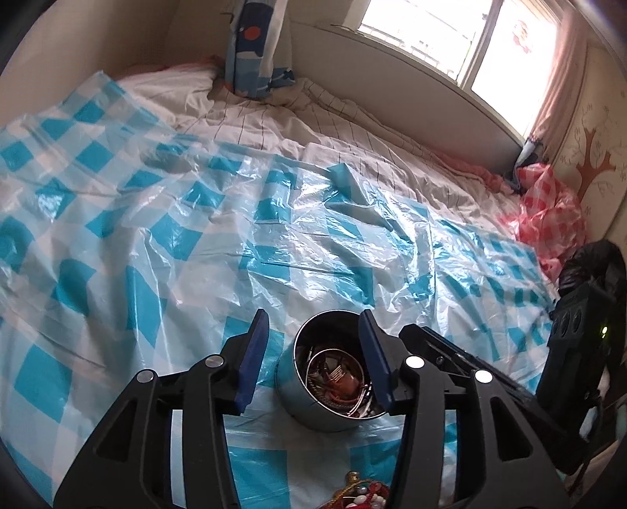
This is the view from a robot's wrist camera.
> Does the spot at <293, 335> lie beyond 50 cm of the camera?
No.
> If I drew a straight line from the blue-and-white checked plastic sheet located at <157, 243> to the spot at <293, 335>, how long would it be (centimeters)?
About 16.7 cm.
> Estimate the real-world distance between the spot at <449, 263> and the spot at <330, 326>. Use centimeters.
About 30.3 cm.
